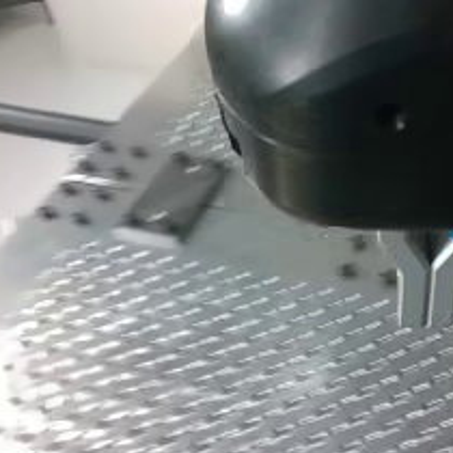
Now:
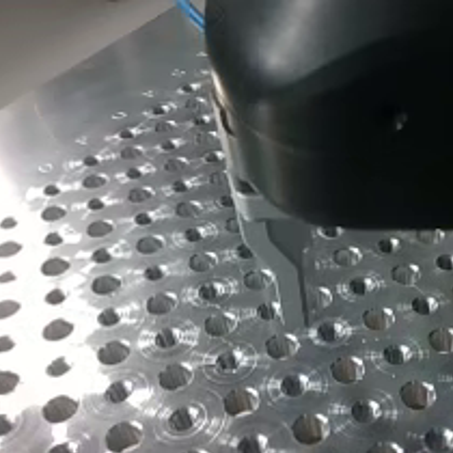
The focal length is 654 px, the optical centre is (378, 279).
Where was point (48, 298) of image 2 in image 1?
out of view
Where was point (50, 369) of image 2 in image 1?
out of view
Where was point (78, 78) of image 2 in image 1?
out of view
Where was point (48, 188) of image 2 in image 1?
out of view
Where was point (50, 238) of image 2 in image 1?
out of view
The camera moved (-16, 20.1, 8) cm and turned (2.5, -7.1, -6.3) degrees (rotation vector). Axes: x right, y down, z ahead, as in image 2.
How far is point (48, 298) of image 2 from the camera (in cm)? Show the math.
Same point in image 1: out of view, so can't triangulate
Depth by eye ≈ 19.5 cm
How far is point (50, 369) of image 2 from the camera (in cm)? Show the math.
Same point in image 1: out of view, so can't triangulate
Depth by eye ≈ 17.6 cm
